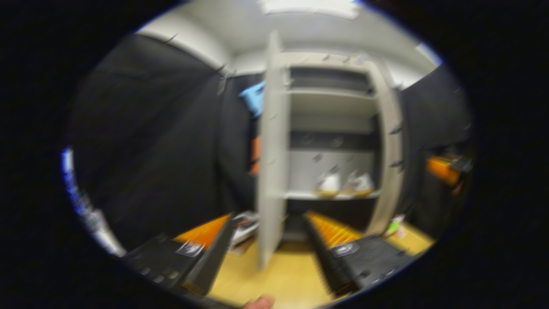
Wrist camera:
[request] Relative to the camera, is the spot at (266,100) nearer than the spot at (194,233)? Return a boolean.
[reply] False
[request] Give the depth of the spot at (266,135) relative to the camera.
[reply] 225 mm
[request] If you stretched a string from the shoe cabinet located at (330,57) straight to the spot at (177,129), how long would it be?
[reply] 895 mm
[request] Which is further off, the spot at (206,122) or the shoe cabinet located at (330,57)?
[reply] The spot at (206,122)
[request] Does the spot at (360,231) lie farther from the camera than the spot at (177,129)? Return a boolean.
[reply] False
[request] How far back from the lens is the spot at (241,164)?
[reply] 886 mm
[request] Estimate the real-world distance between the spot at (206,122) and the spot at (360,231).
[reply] 1110 mm
